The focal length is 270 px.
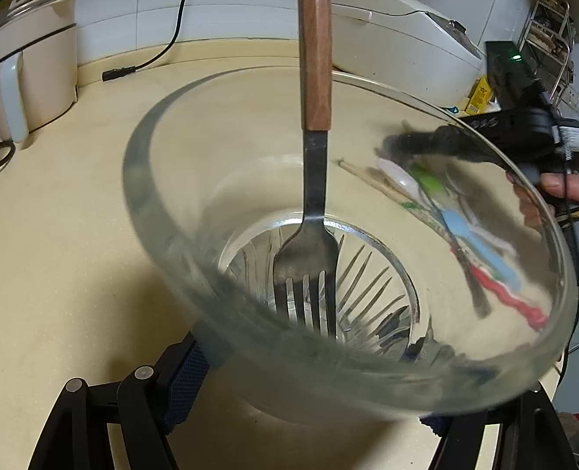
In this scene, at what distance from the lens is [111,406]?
0.060 metres

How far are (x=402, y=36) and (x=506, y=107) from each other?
267 millimetres

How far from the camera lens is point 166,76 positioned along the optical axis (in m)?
0.354

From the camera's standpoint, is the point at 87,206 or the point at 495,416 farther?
the point at 87,206

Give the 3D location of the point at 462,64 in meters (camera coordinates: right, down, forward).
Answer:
(0.293, -0.303, 0.320)

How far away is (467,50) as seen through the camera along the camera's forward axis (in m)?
0.298

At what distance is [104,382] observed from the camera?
9.0 centimetres

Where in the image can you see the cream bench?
[47,237]

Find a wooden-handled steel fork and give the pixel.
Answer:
(314, 198)

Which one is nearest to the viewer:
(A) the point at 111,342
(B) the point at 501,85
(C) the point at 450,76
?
(A) the point at 111,342

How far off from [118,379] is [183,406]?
51mm

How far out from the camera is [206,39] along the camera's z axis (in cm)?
41.6

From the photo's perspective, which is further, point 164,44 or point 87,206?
point 164,44

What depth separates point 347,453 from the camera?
3.40 inches

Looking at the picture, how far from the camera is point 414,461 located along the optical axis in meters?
0.082

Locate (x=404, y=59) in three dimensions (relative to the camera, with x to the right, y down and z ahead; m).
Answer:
(0.189, -0.302, 0.351)

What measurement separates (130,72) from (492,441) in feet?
2.126

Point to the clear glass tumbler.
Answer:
[204,285]

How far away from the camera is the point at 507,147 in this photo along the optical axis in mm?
137
